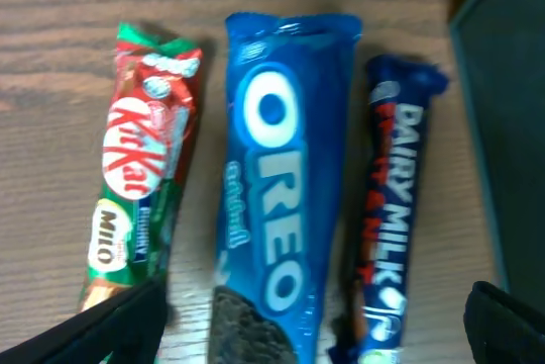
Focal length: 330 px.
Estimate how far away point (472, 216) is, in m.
0.159
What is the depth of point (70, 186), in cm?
15.4
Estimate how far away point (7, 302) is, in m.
0.149
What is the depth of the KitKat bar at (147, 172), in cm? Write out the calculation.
Physical size ≈ 3.4 cm
Edges: (102, 167), (186, 178)
Size in the image = √((186 - 102)² + (178 - 167)²) = 85 px
Depth = focal length × physical size / size in the image = 330 × 3.4 / 85 = 13.2 cm
